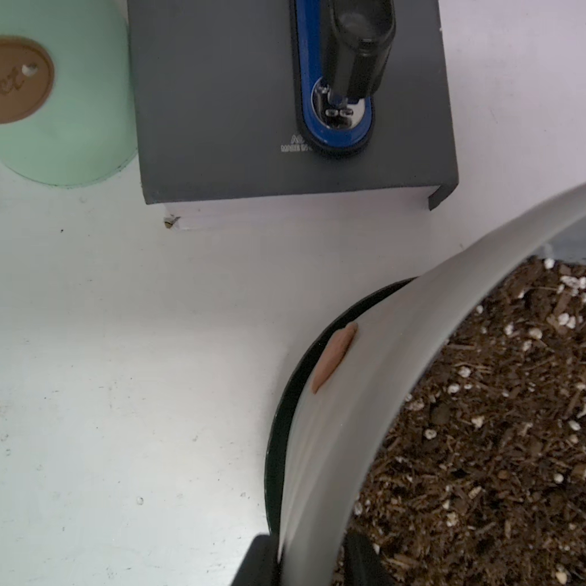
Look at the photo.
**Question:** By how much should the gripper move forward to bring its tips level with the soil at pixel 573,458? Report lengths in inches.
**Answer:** 1.7 in

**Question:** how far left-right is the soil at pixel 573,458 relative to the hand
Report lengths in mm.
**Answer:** right: 94 mm

